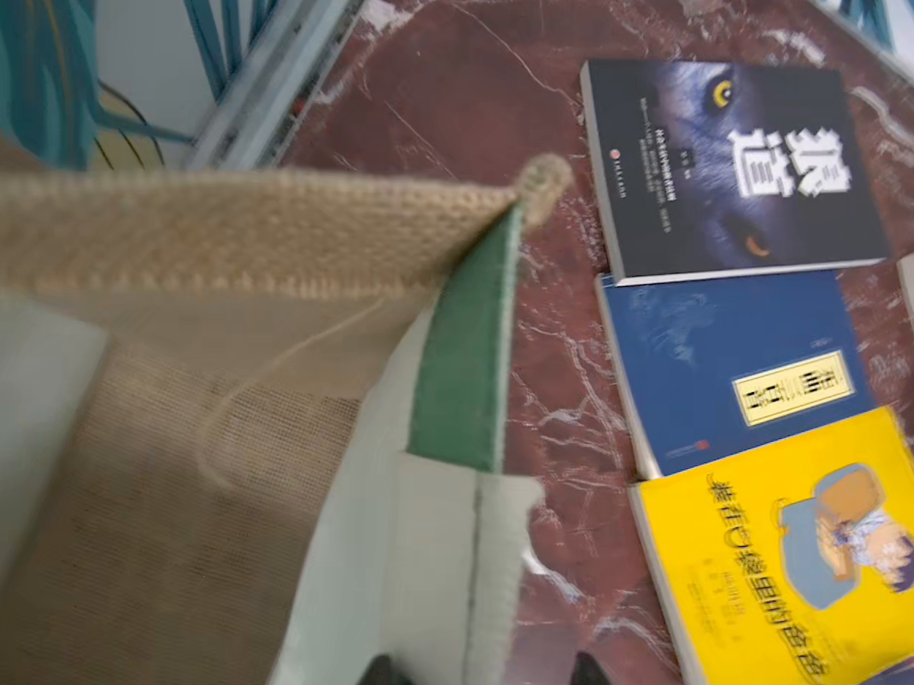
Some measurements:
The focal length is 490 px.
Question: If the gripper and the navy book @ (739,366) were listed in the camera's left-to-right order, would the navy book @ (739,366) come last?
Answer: yes

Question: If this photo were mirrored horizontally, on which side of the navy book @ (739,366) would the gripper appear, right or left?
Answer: right

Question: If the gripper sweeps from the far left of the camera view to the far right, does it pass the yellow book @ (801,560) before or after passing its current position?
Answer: after

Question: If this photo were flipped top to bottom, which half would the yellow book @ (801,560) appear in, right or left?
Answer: right

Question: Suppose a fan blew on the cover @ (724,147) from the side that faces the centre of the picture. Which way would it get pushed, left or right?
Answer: right

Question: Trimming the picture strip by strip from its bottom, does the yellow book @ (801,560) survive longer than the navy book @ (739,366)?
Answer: no

